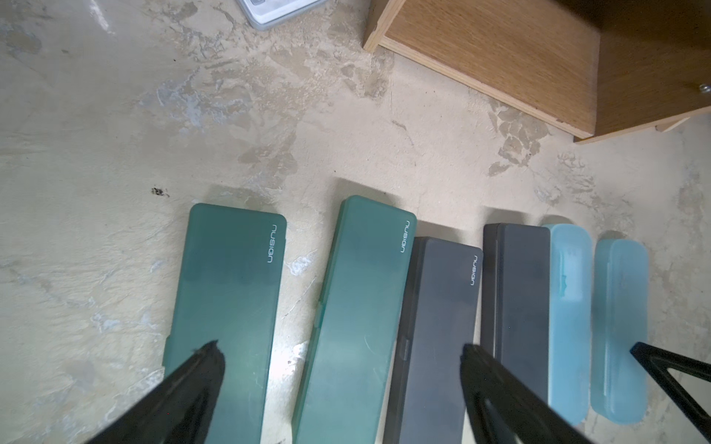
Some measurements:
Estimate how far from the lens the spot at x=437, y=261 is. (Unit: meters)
0.229 meters.
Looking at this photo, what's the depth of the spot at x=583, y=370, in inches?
11.5 inches.
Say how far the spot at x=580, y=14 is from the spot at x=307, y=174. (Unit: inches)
15.5 inches.
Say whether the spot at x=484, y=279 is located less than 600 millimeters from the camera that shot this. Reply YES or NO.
YES.
